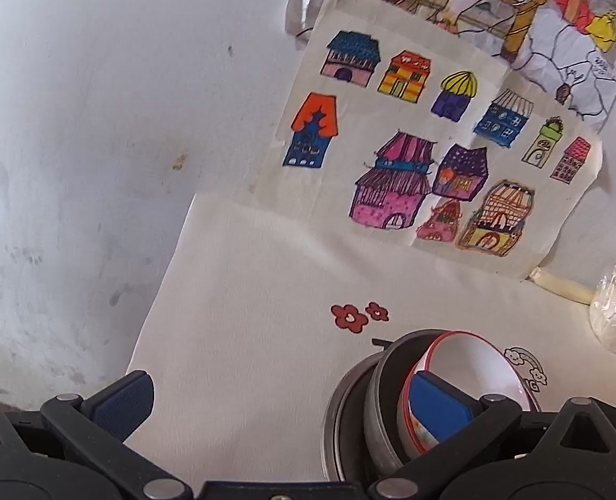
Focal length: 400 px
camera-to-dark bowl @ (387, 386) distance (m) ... 0.207
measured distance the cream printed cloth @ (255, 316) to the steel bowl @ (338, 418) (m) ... 0.112
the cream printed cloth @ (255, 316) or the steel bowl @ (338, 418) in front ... steel bowl
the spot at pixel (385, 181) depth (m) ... 0.410
